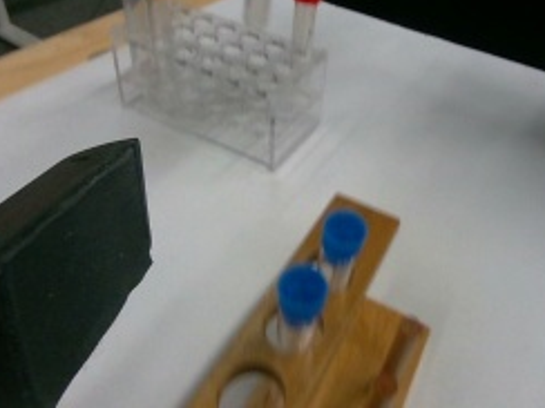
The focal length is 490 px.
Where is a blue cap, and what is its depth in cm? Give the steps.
Position in the image: (345, 224)
Endpoints: (334, 262), (351, 212)
Span in pixels = √((351 − 334)² + (262 − 212)²) = 53 px
Physical span ≈ 2.0 cm
Depth = focal length × physical span / span in pixels = 490 × 2.0 / 53 = 18.5 cm
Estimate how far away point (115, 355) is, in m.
0.251
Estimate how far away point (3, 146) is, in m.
0.363
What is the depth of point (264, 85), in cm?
33.8
